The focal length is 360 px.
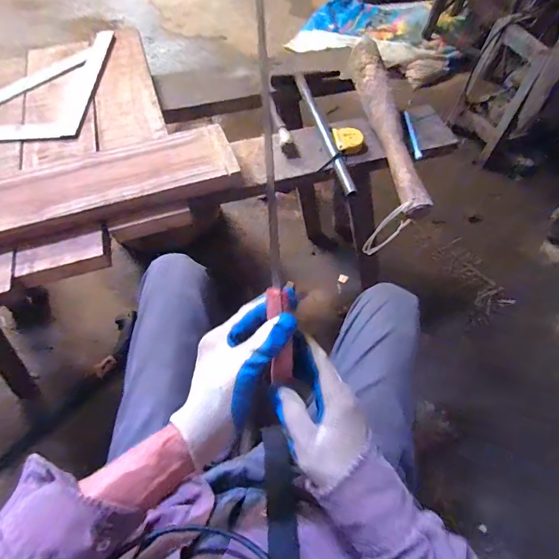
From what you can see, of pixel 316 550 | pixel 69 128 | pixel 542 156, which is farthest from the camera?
pixel 542 156

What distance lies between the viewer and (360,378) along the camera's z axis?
52.3 cm

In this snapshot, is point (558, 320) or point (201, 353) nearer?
point (201, 353)

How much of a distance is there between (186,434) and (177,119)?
0.756 m

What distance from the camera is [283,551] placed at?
0.337m

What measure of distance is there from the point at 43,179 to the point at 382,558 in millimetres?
698

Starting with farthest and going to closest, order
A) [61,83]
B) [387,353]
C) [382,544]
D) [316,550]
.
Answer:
[61,83], [387,353], [316,550], [382,544]

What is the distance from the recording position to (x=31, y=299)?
108.1 cm

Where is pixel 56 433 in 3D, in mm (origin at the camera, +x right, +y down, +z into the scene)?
(-580, 401, 943)

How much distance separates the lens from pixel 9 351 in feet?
3.140

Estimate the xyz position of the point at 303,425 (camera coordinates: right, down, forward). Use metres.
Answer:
(0.022, 0.130, 0.323)

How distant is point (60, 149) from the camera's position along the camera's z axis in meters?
0.706

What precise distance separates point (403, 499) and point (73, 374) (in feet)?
3.060

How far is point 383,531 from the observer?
0.308 meters

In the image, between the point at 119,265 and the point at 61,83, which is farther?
the point at 119,265

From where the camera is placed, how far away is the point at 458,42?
1.661 metres

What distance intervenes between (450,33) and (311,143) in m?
1.424

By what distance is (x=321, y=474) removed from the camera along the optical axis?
314mm

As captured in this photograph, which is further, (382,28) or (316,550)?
(382,28)

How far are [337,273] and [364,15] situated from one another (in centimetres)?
154.2

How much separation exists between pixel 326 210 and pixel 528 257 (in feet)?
2.312

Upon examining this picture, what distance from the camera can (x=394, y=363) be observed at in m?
0.525

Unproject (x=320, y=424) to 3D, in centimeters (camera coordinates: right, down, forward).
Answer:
(3.7, 13.1, 32.8)
